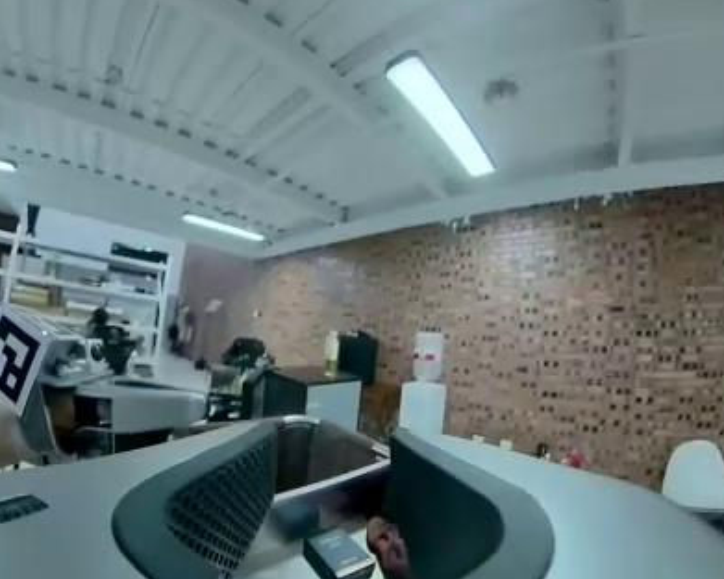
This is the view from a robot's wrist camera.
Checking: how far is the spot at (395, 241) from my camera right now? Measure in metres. The depth is 4.845 m.
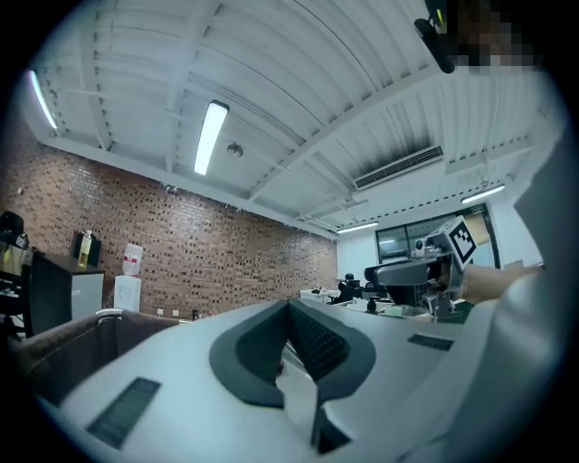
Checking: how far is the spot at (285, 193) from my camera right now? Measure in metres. The depth is 4.302 m.
